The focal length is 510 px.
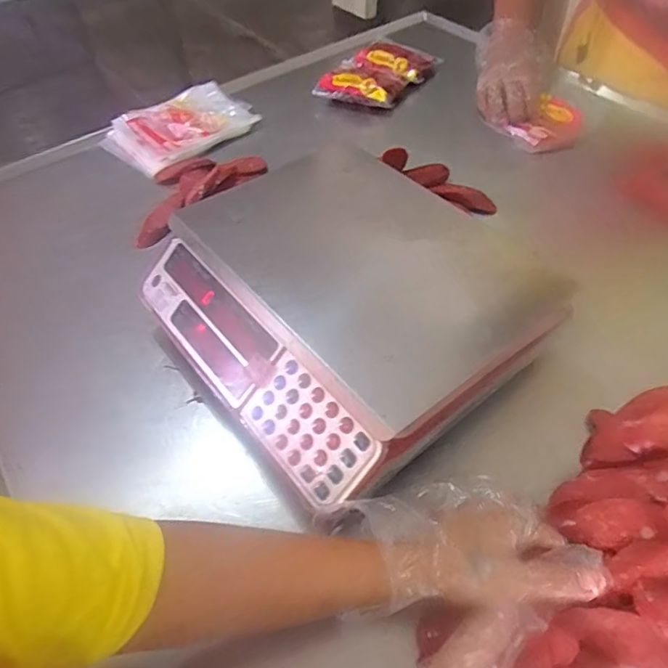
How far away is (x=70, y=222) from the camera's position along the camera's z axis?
2.505 ft

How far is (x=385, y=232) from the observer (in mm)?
545

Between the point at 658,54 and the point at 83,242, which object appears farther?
the point at 658,54

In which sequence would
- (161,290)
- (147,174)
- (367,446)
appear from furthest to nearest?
(147,174), (161,290), (367,446)

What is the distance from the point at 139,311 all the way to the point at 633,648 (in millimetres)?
573

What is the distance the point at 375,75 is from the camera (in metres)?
0.96

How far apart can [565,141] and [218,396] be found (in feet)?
2.29

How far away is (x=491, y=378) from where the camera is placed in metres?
0.47

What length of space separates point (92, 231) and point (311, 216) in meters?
0.38

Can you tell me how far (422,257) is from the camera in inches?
20.51

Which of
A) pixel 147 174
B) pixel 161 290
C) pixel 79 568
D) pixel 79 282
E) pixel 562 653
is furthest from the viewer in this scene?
pixel 147 174

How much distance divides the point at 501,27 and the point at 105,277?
2.614 feet

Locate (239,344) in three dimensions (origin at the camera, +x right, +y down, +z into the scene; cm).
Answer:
(-9.2, 1.0, 49.7)

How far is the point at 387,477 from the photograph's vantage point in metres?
0.43

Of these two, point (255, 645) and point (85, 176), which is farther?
point (85, 176)

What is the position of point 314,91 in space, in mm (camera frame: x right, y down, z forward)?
(-37, -454, 953)

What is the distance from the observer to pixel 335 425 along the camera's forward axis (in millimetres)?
430

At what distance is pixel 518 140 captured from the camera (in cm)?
83.9

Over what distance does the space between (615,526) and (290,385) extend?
0.28 meters

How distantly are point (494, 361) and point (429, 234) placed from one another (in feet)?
0.51

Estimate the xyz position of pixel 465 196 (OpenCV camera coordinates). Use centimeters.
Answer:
(19.2, -20.1, 74.4)

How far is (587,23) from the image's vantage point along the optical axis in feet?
3.05
